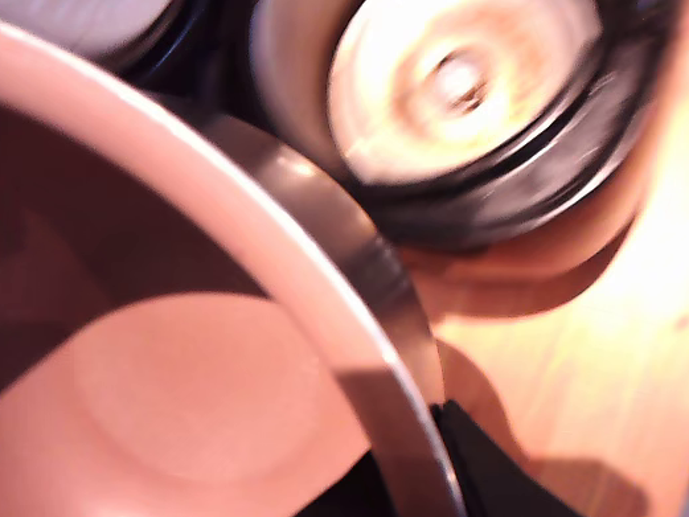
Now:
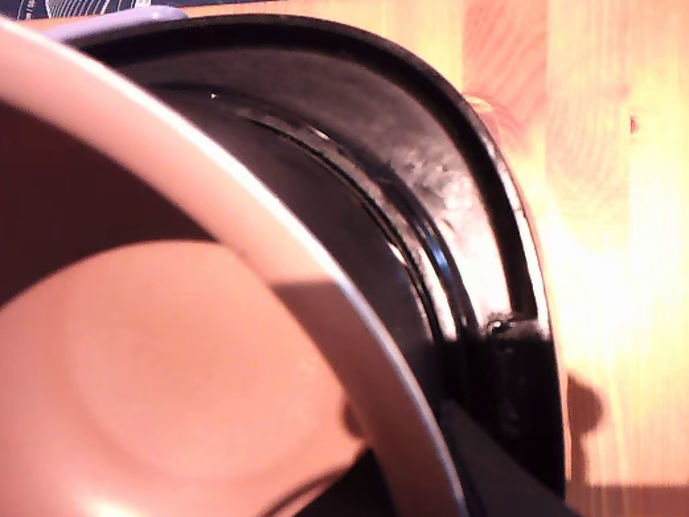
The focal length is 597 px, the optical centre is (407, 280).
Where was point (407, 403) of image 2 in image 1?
moved
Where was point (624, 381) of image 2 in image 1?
[687, 186]
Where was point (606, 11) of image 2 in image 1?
out of view
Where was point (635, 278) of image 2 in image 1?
out of view
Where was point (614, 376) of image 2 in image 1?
[680, 180]
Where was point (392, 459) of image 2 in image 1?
on the gripper
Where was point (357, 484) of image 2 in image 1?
on the gripper
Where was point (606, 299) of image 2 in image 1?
out of view
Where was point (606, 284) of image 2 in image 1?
out of view
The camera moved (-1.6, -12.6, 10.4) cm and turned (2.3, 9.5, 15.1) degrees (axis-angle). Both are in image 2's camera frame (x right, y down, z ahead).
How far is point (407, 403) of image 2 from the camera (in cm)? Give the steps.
Same point in image 1: it moved, so can't triangulate
Depth by eye ≈ 8.2 cm
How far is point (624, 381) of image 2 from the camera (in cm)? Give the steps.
Same point in image 1: (687, 186)
Lens distortion: small
With the camera's turn undone = (687, 186) rotated by (-2.3, -9.5, -15.1) degrees = (545, 162)
Parallax in y = 162 − 381 = -219 px
Pixels from centre = 162 − 280 = -118 px
Depth = (focal length × move down − pixels from centre × move ahead) / parallax = (597 × (-12.6) − (-118) × 10.4) / (-219) = (-7522.2 − (-1227.2)) / (-219) = -6295 / (-219) = 28.7 cm
